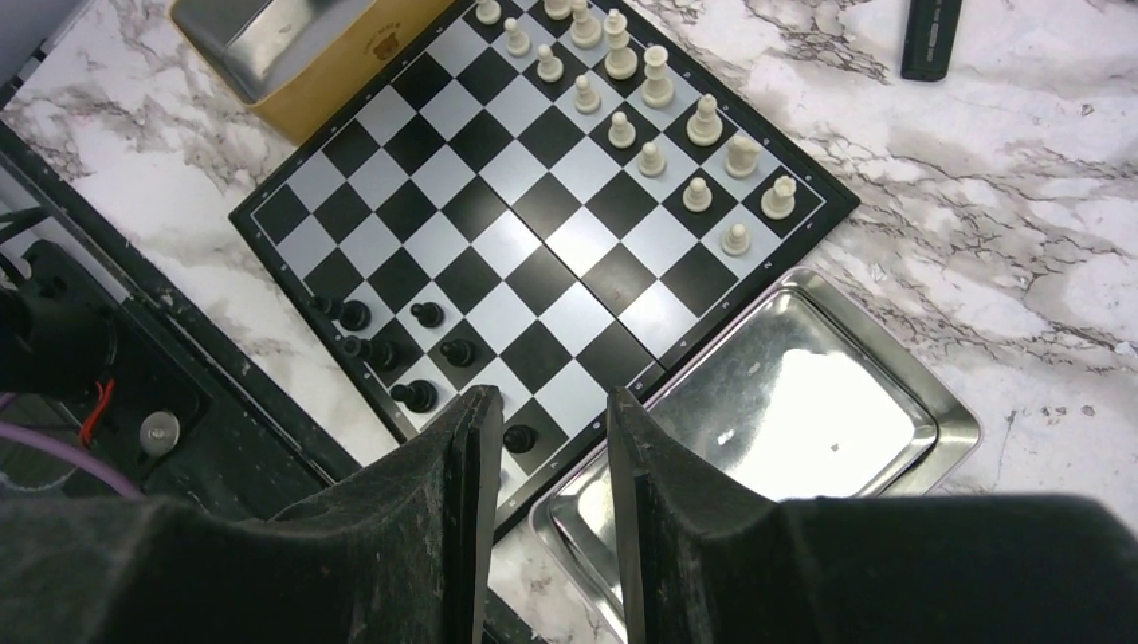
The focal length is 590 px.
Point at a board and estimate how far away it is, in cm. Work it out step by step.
Location: (460, 200)
Endpoints: (356, 383), (698, 66)
Span in the image = √((698 - 356)² + (383 - 66)²) = 466 px
Actual span ≈ 28.0 cm
Depth = focal length · actual span / span in the image = 590 · 28.0 / 466 = 35.5 cm
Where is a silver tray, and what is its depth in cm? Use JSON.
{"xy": [804, 403], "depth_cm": 31.4}
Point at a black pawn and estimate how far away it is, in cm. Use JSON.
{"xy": [416, 395], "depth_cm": 32.8}
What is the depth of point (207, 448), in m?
0.377
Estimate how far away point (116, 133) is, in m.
0.440
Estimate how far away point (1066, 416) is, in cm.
29.3
